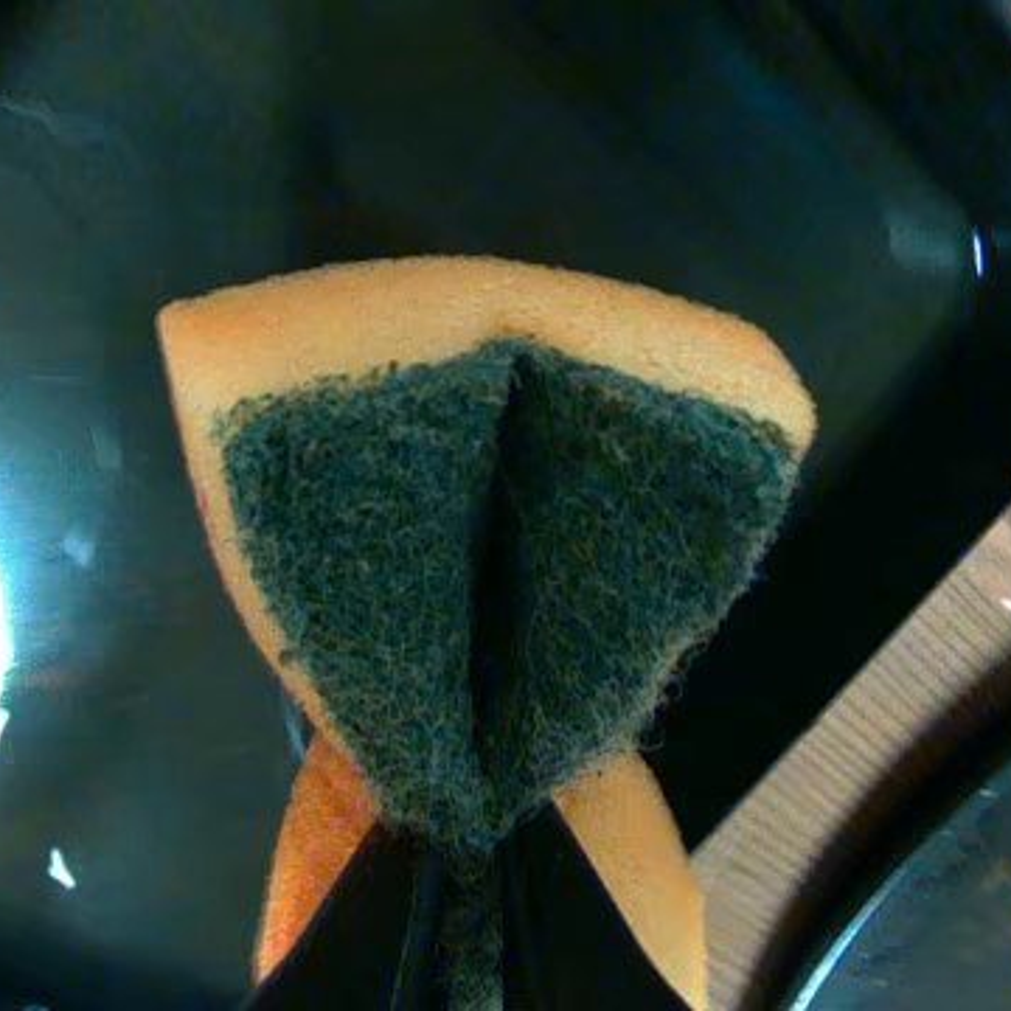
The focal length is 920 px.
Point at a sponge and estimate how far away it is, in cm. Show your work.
Location: (498, 436)
Opposite edges: (399, 827), (507, 265)
Span in the image = sqrt((507 - 399)**2 + (827 - 265)**2) = 572 px
Real span ~ 4.8 cm
Depth = focal length * real span / span in the image = 920 * 4.8 / 572 = 7.7 cm
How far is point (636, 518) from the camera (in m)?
0.073
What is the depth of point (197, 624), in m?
0.183
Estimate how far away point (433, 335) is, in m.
0.073
